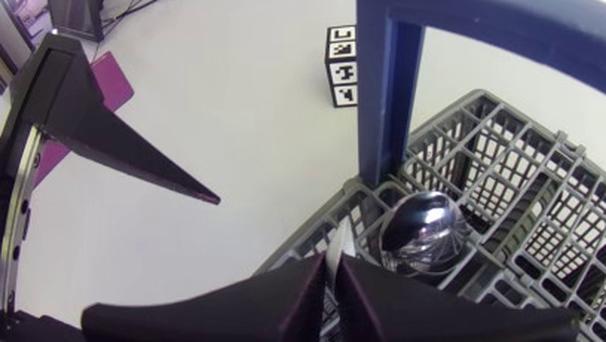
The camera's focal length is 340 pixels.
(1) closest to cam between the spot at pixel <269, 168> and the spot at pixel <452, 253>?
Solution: Of the spot at pixel <269, 168> and the spot at pixel <452, 253>, the one in front from the camera's view is the spot at pixel <452, 253>.
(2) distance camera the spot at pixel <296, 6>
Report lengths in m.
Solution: The estimated depth of the spot at pixel <296, 6> from the camera is 0.488 meters.
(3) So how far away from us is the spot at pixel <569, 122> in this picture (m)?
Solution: Along the camera's viewing axis, the spot at pixel <569, 122> is 0.260 meters out.
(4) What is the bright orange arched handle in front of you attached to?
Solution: The arched handle is blue, not orange.
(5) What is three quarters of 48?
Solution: It's 36.
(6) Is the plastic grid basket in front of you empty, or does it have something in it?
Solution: It is not empty, as a shiny, rounded metal item is sitting in it.
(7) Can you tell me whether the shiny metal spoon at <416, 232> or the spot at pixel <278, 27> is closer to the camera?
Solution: Of the shiny metal spoon at <416, 232> and the spot at pixel <278, 27>, the one in front from the camera's view is the shiny metal spoon at <416, 232>.
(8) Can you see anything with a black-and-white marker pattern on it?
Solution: Yes, there is a small block with black-and-white marker patterns.
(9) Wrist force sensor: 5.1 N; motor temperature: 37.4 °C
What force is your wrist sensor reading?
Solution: My wrist force sensor is reading 5.1 N.
